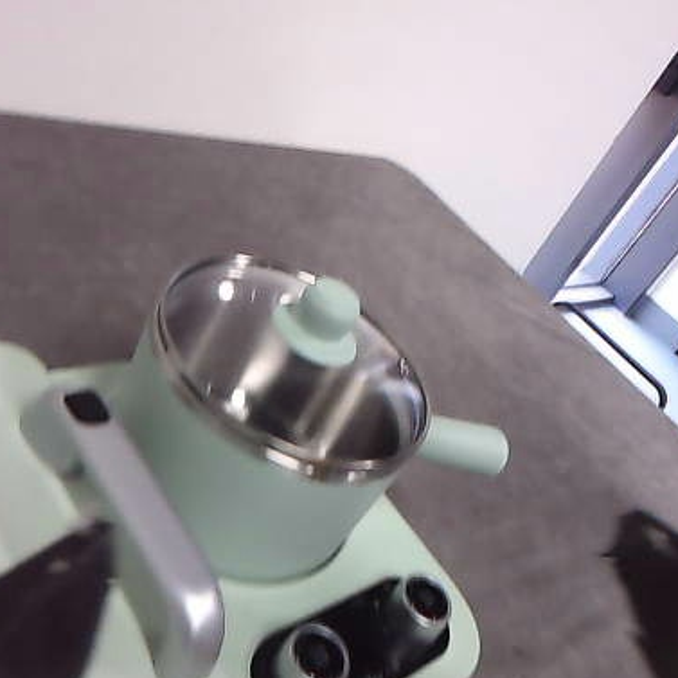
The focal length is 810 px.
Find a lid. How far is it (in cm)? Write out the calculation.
Pixel: (272, 344)
Edge pixels: (193, 266), (395, 469)
Size in pixels = sqrt((395 - 193)^2 + (469 - 266)^2) = 286 px
Actual size ≈ 15.1 cm
Depth = focal length * actual size / size in pixels = 810 * 15.1 / 286 = 42.8 cm
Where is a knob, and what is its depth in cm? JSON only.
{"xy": [312, 662], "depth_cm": 37.6}
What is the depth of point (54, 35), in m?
0.733
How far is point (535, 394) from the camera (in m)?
0.846
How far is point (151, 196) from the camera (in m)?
0.766
